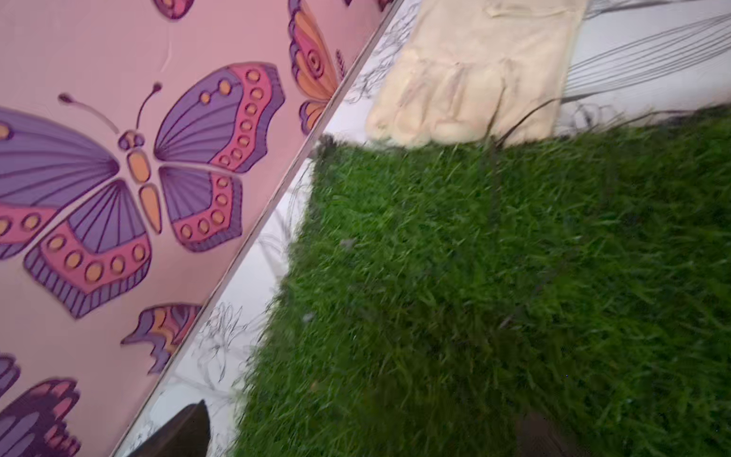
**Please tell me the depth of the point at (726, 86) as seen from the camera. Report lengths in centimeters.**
17.0cm

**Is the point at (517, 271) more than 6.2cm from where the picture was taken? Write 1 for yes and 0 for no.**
1

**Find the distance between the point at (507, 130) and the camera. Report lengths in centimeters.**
19.6cm

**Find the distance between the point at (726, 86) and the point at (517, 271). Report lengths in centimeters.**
14.9cm

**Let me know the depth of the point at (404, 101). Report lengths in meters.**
0.248m

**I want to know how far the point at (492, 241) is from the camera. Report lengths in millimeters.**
157mm

